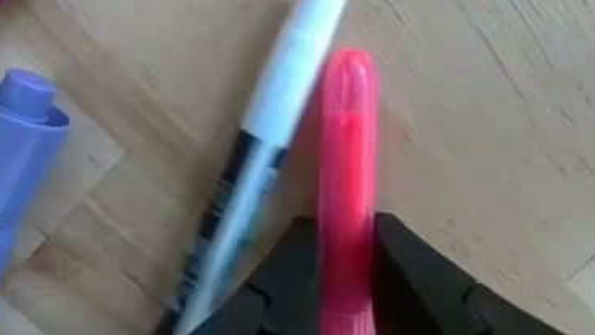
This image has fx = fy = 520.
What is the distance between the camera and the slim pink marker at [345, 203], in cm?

9.0 cm

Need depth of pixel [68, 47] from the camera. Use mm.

86 mm

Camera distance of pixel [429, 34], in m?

0.088 m

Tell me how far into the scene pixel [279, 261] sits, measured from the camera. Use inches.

3.3 in

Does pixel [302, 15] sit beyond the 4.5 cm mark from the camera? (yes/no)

Yes

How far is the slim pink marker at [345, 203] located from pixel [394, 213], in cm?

1.1 cm

